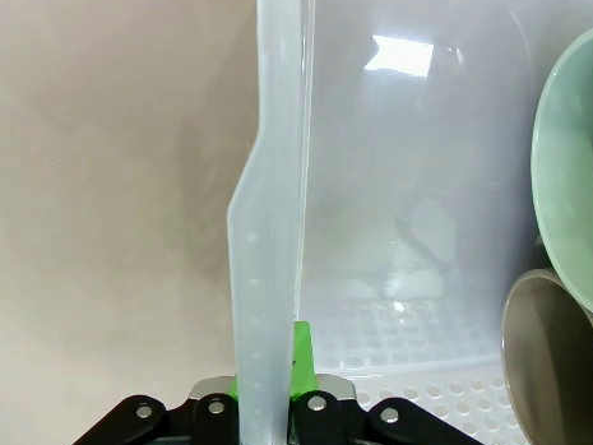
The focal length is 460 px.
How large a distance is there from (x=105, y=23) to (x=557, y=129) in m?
0.16

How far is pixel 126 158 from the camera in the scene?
15.4cm

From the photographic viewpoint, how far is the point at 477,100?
15.1cm

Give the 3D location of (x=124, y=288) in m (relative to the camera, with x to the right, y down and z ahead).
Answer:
(-0.073, 0.028, 0.185)

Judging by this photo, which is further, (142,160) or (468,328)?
(468,328)

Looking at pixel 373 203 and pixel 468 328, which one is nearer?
pixel 373 203

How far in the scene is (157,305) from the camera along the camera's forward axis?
0.626ft

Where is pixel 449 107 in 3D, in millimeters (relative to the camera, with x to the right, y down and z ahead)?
(53, -39, 151)

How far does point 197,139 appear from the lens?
0.15 metres

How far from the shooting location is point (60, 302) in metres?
0.19

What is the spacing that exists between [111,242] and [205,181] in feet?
0.16

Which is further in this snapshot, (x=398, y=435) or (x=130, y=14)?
(x=130, y=14)

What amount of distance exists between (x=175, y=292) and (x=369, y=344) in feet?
0.30

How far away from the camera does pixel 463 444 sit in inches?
3.34

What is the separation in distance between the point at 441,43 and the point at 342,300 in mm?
109

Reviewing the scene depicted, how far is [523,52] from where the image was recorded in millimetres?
143

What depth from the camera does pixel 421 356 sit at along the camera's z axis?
21.6 cm

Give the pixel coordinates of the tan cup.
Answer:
(573,372)
